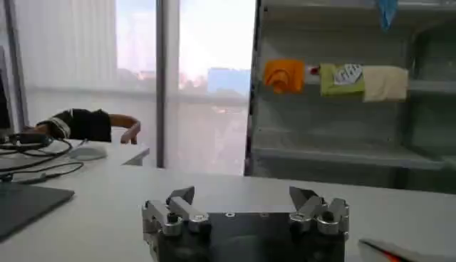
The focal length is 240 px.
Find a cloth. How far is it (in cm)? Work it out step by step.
Location: (283, 71)
Edge pixels: (263, 76), (303, 76)
Apparent size = 303 - 263 = 40 px
Real size: about 18.3 cm
Depth = focal length * real size / apparent size = 240 * 18.3 / 40 = 109.8 cm
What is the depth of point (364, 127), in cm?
146.4
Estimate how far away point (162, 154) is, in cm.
188.8
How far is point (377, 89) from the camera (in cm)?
105.8
